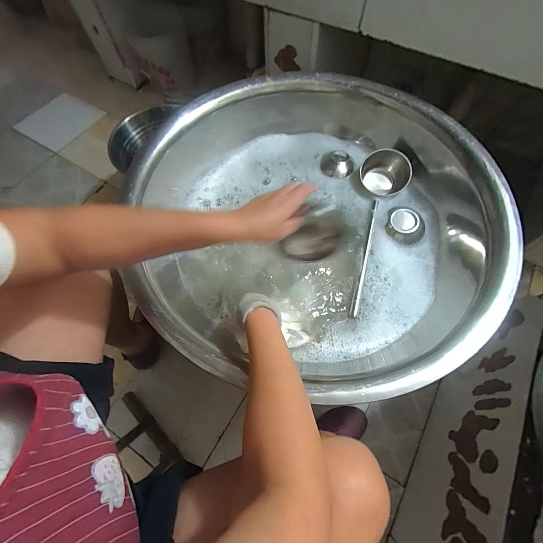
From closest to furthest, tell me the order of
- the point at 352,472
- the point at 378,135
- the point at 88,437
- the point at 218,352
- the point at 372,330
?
the point at 88,437, the point at 352,472, the point at 218,352, the point at 372,330, the point at 378,135

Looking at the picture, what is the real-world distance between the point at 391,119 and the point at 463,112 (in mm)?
418

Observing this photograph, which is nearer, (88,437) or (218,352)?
(88,437)

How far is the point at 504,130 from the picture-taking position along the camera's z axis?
36.28 inches

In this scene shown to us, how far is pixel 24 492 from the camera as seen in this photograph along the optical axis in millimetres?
164

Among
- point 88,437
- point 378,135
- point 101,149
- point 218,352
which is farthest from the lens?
point 101,149

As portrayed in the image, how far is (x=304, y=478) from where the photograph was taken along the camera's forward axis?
0.664 ft

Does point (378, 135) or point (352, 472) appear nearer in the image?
point (352, 472)

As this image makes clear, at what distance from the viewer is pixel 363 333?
513 mm

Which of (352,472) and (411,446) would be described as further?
(411,446)

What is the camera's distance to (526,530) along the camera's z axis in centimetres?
37.4

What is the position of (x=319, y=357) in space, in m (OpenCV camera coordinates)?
(0.096, 0.170, 0.504)

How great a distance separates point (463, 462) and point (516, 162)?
3.528 ft

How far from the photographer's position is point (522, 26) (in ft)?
1.58

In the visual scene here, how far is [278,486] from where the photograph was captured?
20.2cm

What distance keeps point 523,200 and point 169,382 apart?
1.48 meters

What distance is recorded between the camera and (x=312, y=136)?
2.355 feet

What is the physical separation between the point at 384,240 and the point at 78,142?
1.23 m

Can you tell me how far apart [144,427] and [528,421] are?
2.633ft

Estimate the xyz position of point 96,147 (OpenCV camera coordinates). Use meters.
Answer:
(-0.726, -0.512, 1.058)

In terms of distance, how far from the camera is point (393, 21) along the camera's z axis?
0.57 meters

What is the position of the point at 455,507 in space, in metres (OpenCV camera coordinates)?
(0.338, 0.434, 0.469)

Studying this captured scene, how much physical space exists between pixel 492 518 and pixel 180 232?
25.04 inches
